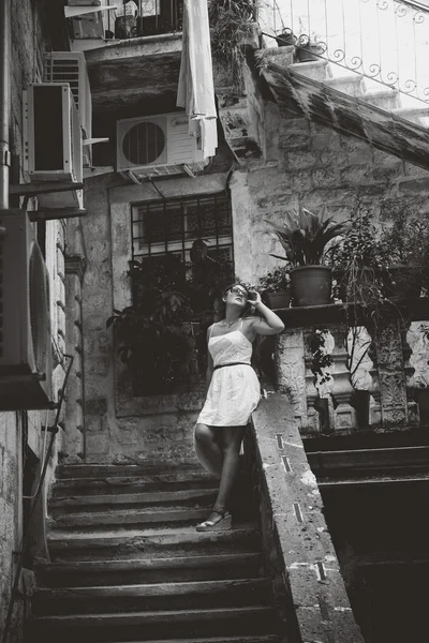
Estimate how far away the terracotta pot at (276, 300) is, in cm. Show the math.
Opposite edges: (262, 298), (290, 298)
True size: about 22.7 cm
Apparent size = 290 - 262 = 28 px
Focal length: about 1140 px
Depth = focal length * true size / apparent size = 1140 * 22.7 / 28 = 924.2 cm
